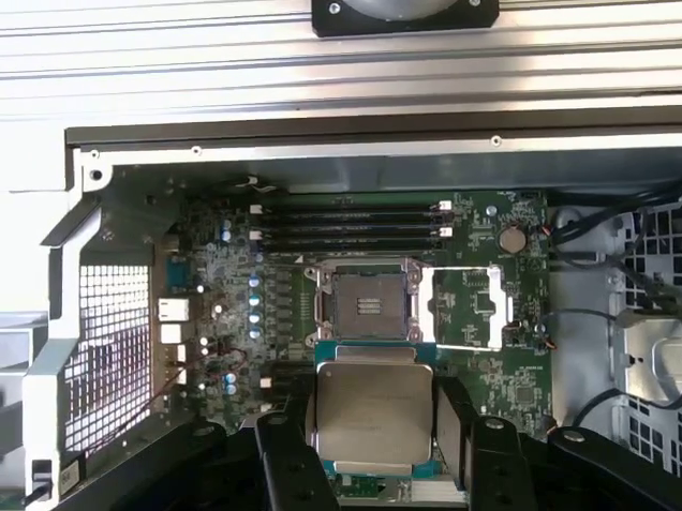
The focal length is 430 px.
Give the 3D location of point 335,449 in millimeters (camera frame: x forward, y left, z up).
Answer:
(159, 2, -73)

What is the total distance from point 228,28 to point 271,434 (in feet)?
1.24

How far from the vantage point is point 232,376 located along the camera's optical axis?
33.6 centimetres

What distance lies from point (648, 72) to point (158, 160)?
0.39 metres

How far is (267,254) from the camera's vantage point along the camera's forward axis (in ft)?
1.13

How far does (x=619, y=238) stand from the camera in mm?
343

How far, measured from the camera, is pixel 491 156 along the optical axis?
213 millimetres

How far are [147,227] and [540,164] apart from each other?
0.24 m

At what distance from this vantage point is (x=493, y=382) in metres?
0.33

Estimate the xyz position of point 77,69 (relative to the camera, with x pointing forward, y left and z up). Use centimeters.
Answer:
(38.2, 23.9, 16.9)

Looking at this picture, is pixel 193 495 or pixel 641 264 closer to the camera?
pixel 193 495

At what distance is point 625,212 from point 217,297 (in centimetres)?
33.6

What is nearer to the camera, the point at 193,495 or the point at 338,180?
the point at 193,495

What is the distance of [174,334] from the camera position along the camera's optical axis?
0.32 m

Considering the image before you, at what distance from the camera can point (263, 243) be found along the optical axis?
337 mm

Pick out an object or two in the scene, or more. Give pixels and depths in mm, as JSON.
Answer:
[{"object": "cpu cover", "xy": [462, 310], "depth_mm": 336}, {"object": "green motherboard", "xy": [235, 299], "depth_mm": 346}]

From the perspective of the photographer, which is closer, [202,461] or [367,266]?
[202,461]

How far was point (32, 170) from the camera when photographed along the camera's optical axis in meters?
0.20
